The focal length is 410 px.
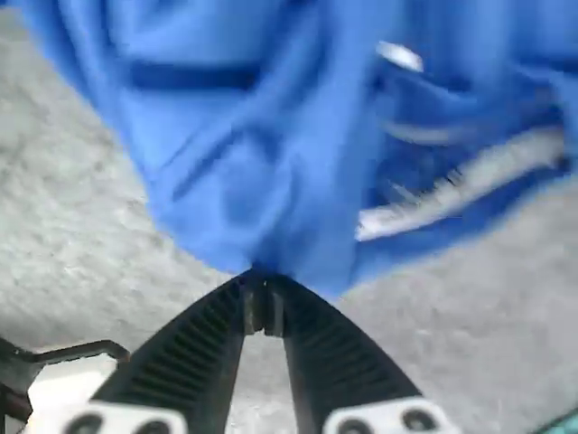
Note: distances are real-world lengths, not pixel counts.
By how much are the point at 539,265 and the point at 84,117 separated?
0.215 meters

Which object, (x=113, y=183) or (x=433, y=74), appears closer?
(x=433, y=74)

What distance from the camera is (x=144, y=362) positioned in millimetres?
89

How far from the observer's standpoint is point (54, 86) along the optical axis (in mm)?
166

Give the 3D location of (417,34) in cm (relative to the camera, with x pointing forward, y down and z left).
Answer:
(14.4, -6.4, -4.3)

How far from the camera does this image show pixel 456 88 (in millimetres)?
150

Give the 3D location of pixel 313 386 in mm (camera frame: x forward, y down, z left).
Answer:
(88, 36, -4)

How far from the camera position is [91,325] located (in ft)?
0.791

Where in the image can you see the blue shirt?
(270,163)

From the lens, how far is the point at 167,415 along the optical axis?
0.075m

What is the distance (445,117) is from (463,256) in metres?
0.071

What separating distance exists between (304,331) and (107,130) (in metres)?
0.126

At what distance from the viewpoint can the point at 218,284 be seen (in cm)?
21.5

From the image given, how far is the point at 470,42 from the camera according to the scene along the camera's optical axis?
0.142 metres

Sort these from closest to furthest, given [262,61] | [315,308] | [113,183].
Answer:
[315,308] < [262,61] < [113,183]

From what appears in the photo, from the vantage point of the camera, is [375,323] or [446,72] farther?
[375,323]

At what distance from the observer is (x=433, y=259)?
0.196m

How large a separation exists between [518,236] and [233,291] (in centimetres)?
13.6
